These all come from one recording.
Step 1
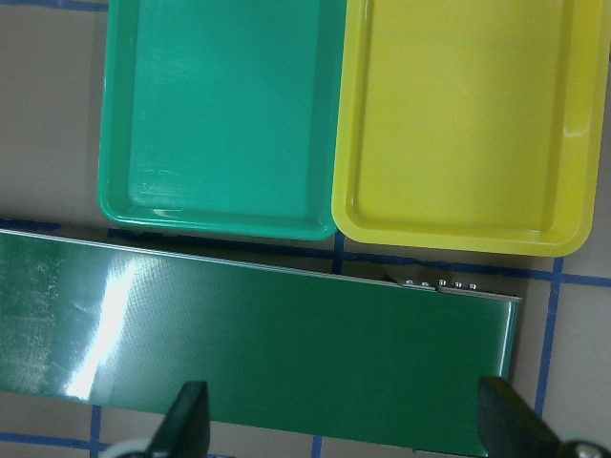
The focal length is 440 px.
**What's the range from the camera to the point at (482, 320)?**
16.1 inches

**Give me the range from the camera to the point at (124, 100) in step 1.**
18.0 inches

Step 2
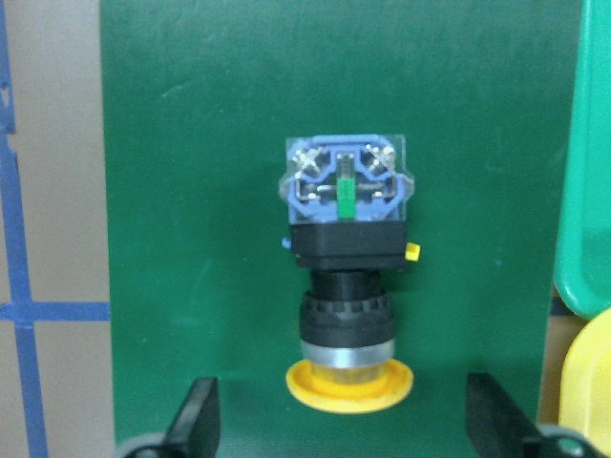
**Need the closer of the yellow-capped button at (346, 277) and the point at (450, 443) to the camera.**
the yellow-capped button at (346, 277)

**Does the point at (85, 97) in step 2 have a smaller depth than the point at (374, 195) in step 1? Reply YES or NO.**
YES

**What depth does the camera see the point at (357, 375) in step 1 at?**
16.3 inches

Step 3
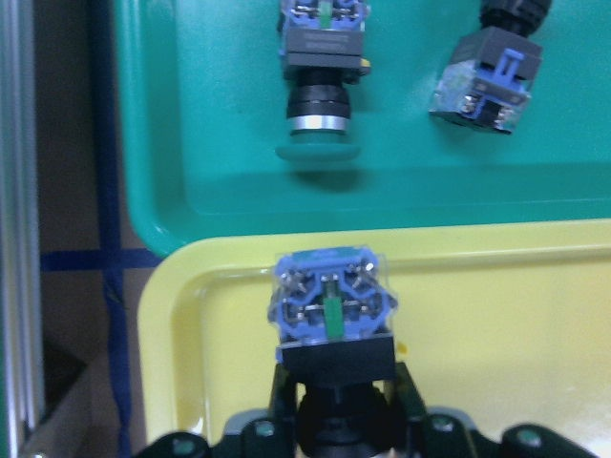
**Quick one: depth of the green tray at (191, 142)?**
8.4 inches

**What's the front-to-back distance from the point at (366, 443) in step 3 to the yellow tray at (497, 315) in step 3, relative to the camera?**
4.5 inches

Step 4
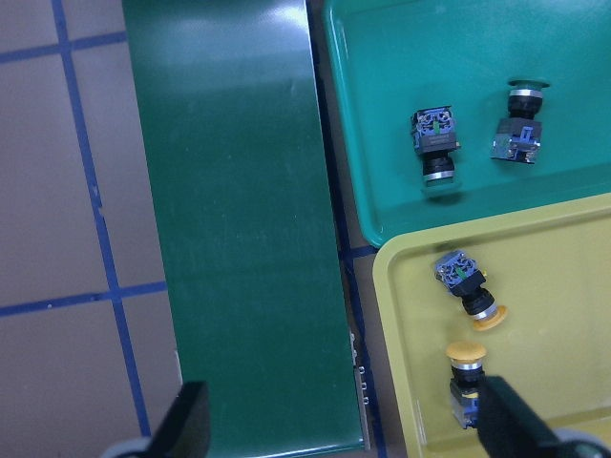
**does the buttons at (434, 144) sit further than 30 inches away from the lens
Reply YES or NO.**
NO

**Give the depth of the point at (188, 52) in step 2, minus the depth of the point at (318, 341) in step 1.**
-10.8 inches

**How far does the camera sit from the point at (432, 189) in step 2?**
5.7 inches

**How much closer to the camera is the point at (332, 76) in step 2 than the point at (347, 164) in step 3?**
3.4 inches

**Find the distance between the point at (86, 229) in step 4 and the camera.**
17.5 inches

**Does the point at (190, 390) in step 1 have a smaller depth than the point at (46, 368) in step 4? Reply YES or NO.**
YES

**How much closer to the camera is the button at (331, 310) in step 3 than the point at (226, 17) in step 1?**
12.8 inches

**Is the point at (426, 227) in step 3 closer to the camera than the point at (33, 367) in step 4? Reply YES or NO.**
YES

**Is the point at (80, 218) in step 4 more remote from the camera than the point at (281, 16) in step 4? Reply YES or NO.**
YES

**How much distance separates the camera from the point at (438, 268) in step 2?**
5.8 inches

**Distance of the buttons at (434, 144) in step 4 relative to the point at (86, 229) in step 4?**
13.9 inches

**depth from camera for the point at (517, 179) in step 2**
5.7 inches

